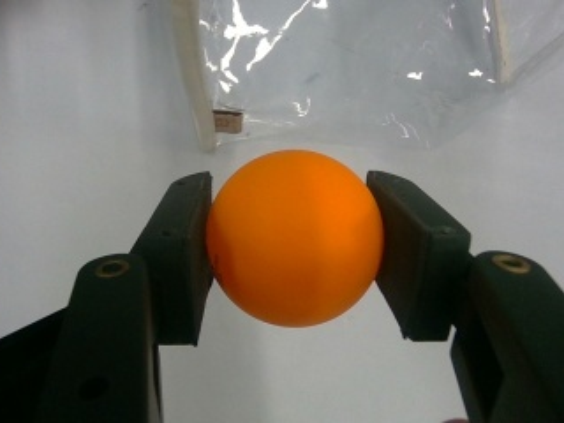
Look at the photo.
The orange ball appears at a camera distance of 8.0cm.
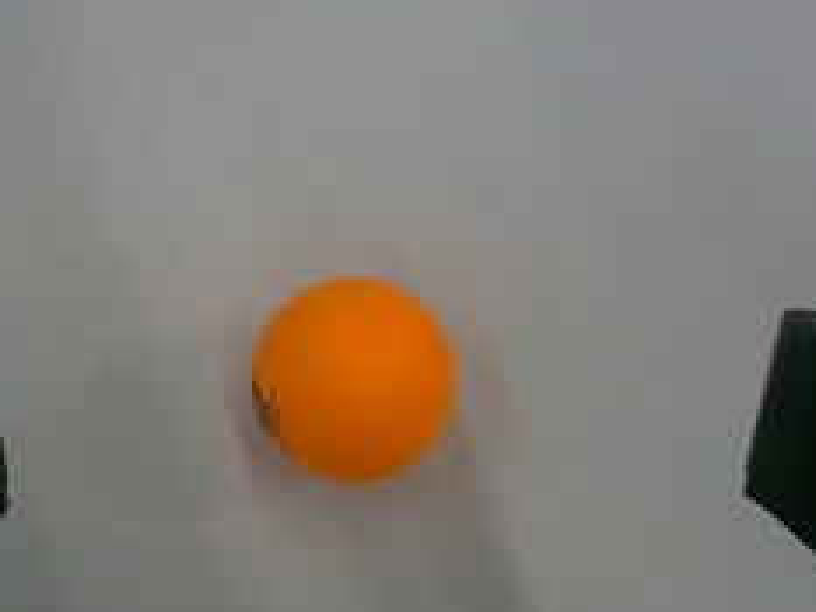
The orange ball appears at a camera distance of 13.6cm.
